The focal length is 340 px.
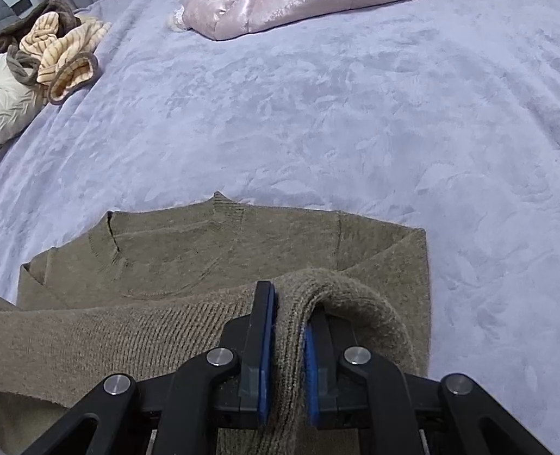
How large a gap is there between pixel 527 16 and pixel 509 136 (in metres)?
0.278

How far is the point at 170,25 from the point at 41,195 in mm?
453

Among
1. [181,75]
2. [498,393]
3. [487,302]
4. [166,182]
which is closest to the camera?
[498,393]

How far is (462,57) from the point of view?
0.294m

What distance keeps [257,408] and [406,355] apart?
0.077 meters

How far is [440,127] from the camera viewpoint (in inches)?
10.21

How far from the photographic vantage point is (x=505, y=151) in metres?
0.231

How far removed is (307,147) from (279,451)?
0.832ft

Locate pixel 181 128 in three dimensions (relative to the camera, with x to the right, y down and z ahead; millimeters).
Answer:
(-116, -116, 369)

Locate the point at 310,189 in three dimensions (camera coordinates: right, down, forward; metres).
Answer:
(0.025, -0.030, 0.271)

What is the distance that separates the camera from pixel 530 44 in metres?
0.276

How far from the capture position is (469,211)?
218 mm

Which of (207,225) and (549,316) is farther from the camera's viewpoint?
(207,225)

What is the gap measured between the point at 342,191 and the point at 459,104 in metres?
0.147

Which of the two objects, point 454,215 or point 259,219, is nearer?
point 454,215

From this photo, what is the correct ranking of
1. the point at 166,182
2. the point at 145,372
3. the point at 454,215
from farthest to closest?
1. the point at 166,182
2. the point at 454,215
3. the point at 145,372

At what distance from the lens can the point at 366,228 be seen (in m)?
0.230

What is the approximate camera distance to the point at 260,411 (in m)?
0.067

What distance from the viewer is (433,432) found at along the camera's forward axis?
0.062 meters

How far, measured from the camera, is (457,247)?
0.686 ft

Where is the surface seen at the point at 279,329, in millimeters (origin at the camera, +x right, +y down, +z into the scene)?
(0, 31, 97)

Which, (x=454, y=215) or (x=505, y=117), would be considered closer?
(x=454, y=215)

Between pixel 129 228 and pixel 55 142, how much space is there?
315mm
